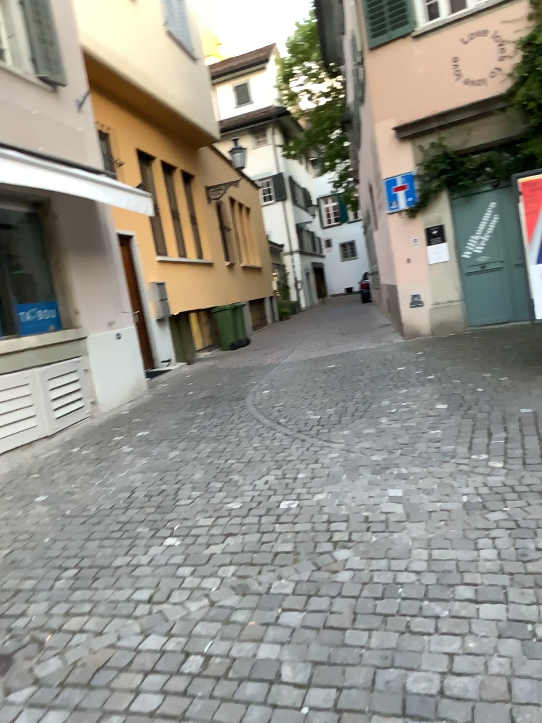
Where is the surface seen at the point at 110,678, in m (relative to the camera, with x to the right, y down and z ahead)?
(-0.59, 1.20, 2.20)

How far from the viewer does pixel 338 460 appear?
4371 mm

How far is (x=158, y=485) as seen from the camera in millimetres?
4273

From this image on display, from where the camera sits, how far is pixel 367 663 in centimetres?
210

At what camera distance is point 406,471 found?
12.9 ft

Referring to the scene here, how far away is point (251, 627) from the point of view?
7.91 feet

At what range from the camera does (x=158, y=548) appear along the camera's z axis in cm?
326

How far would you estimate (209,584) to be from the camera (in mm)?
2801

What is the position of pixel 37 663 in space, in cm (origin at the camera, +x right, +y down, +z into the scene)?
(-93, 123, 238)

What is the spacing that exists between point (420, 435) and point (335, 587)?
225 cm

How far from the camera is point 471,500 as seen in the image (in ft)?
11.0

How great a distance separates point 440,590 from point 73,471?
3270 mm

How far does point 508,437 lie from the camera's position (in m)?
4.28

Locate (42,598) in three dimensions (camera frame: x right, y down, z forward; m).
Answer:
(-1.09, 1.18, 2.87)

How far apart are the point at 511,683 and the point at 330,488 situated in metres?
1.95

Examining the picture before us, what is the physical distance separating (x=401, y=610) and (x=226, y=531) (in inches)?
48.7
